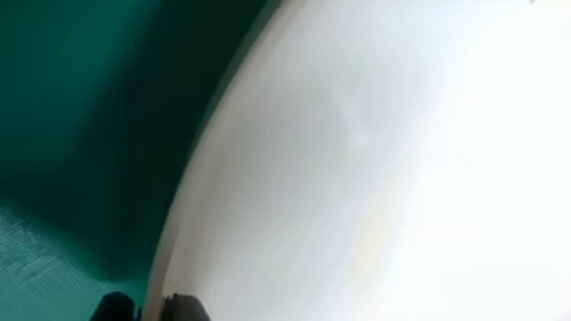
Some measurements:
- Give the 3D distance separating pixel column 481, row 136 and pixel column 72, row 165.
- about 5.8cm
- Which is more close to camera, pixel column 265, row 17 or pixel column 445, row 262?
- pixel column 265, row 17
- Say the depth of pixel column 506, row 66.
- about 9.9cm
